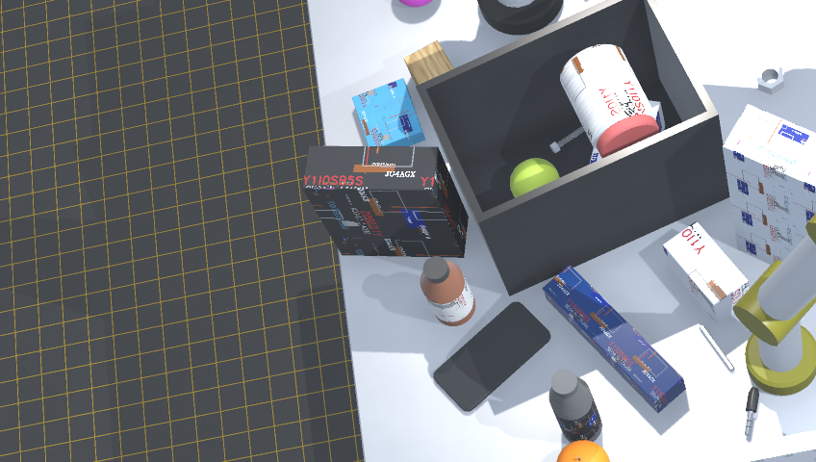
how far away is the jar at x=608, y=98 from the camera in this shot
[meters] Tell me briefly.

2.27m from the camera.

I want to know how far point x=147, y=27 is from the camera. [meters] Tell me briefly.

3.53m, roughly.

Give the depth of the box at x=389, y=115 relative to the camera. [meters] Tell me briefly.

Looks like 2.55m.

